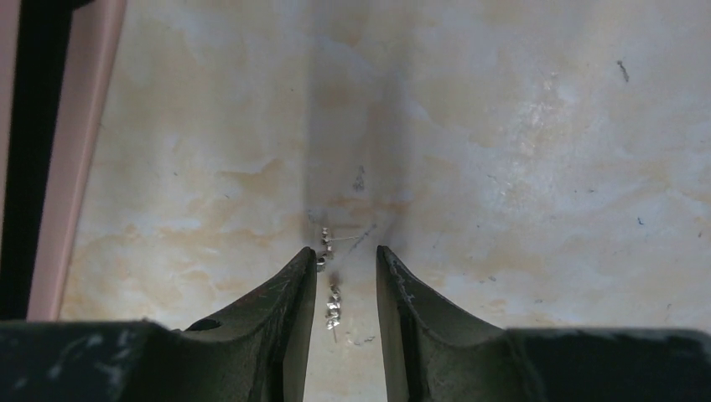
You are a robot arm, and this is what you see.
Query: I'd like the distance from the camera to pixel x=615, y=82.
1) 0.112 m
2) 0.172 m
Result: 1
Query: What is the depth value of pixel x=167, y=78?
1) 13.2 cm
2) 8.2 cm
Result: 1
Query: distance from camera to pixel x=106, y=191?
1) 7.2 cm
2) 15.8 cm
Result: 2
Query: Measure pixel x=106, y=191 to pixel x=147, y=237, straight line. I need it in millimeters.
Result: 26 mm
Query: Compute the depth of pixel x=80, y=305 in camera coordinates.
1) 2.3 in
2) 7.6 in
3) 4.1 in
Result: 2
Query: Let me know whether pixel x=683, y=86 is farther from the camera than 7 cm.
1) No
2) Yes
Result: 2
